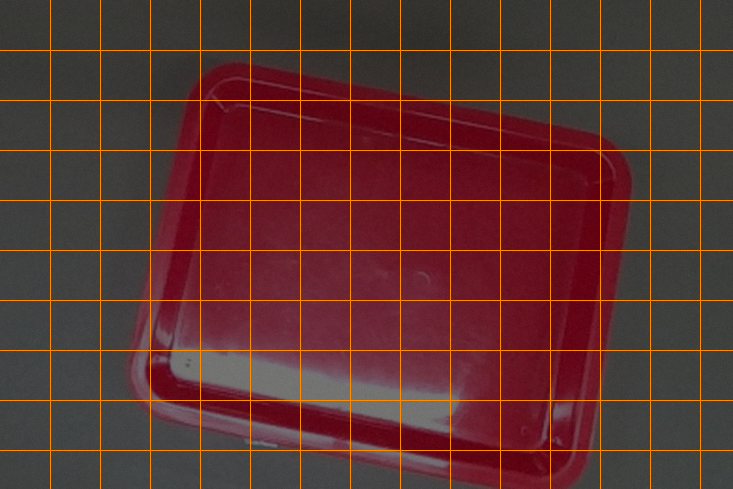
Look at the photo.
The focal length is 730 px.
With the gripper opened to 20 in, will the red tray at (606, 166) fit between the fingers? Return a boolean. true
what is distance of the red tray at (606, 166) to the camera 21 in
